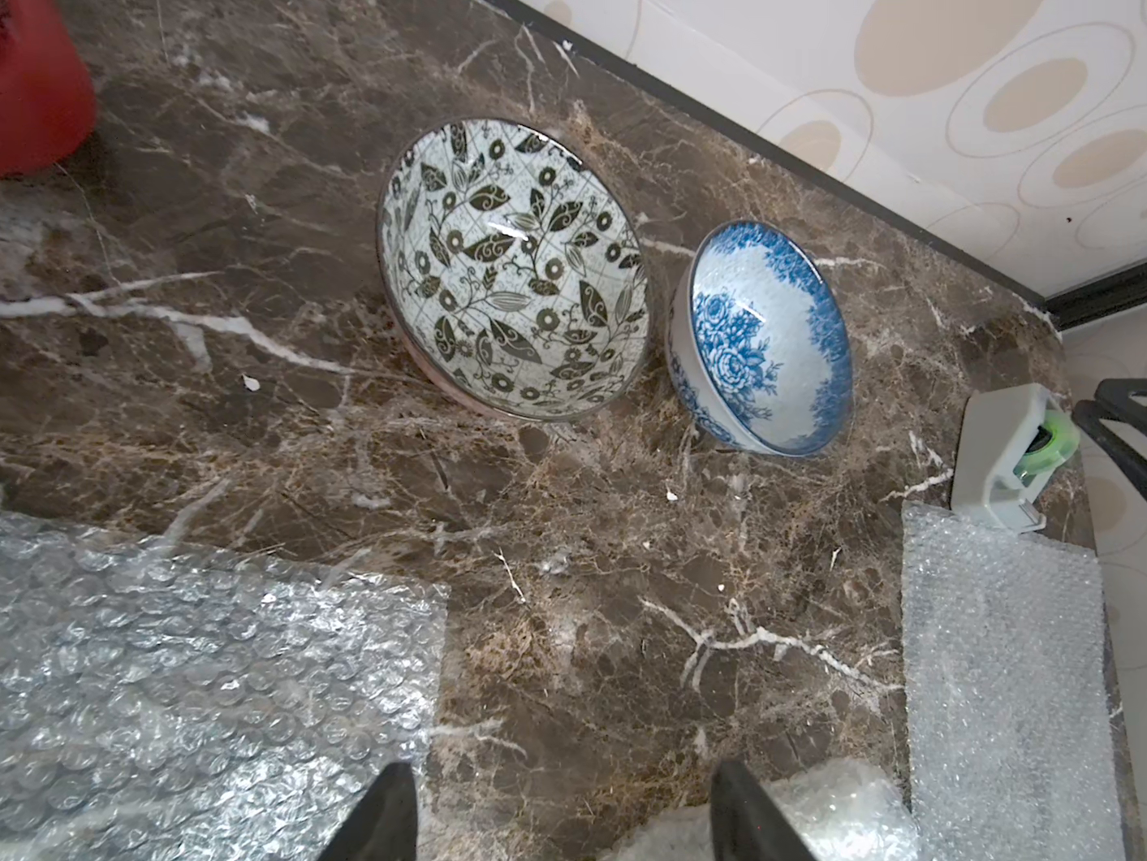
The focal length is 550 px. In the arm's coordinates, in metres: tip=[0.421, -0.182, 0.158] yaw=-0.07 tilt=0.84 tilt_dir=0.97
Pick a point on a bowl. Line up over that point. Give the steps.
Bowl: at (755, 334)
Going straight down, the gripper lands at: (388, 698)
Gap right in the picture ≈ 0.197 m
Gap up in the picture ≈ 0.182 m
Picture right, in the arm's axes = (cos(yaw), sin(yaw)) = (cos(-0.07), sin(-0.07)) = (0.998, -0.070)
Picture up, in the arm's axes = (-sin(yaw), cos(yaw)) = (0.070, 0.998)
Move = gap right · picture right + gap up · picture up = 0.197 · (0.998, -0.070) + 0.182 · (0.070, 0.998) = (0.209, 0.168) m
New position = tip + move = (0.421, -0.182) + (0.209, 0.168) = (0.630, -0.014) m
Distance to move = √(0.209² + 0.168²) = 0.268 m
Lined up to begin with (within 0.02 m)? 0.268 ≥ 0.02, so no
